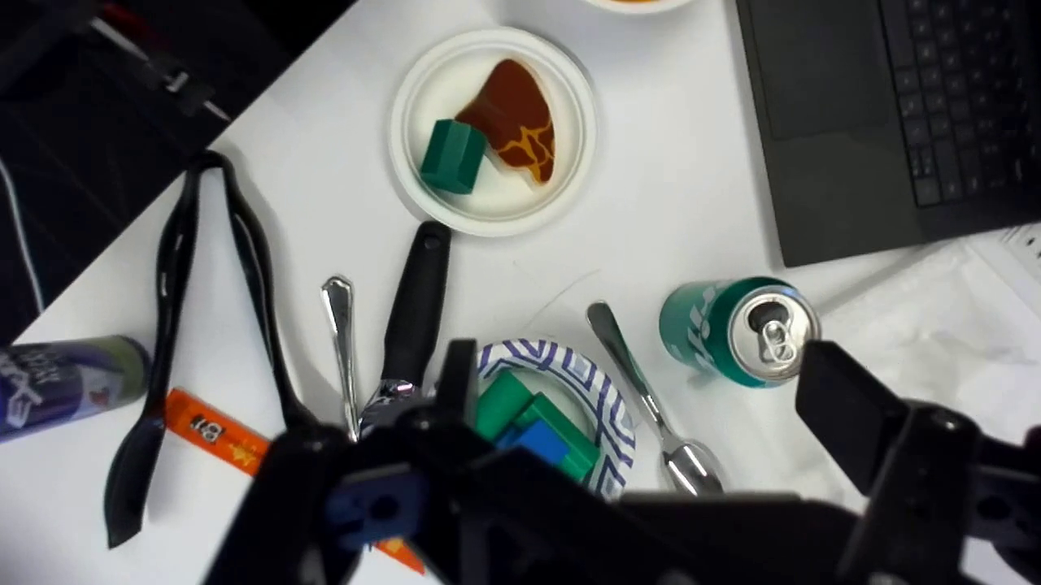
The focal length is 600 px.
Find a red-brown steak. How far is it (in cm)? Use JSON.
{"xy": [511, 101], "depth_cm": 43.0}
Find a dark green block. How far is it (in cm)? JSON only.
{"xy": [454, 156], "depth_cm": 40.2}
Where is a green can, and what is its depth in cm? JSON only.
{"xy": [736, 331], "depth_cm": 33.7}
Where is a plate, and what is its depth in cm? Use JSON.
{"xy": [504, 205], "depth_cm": 44.1}
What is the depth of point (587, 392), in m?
0.412
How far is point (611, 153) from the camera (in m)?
0.449
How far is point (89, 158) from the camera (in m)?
1.101
